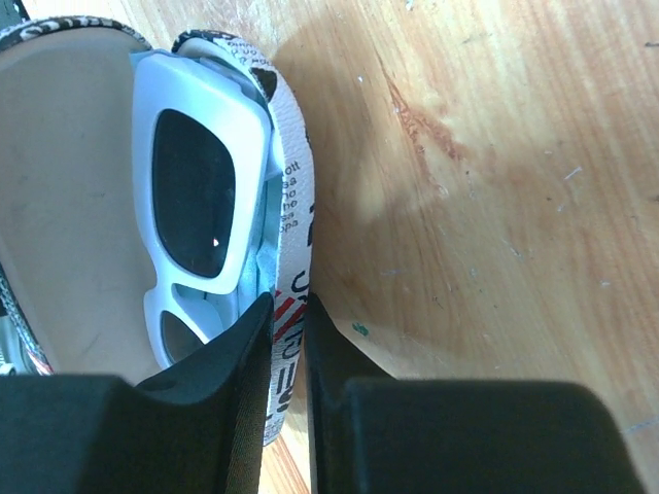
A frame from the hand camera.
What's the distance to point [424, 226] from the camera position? 10.9 cm
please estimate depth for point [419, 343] 12.5 cm
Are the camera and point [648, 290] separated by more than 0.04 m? yes
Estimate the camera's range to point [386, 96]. 10.2 cm
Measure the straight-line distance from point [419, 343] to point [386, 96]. 6.7 cm
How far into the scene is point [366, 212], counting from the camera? 12.0 cm
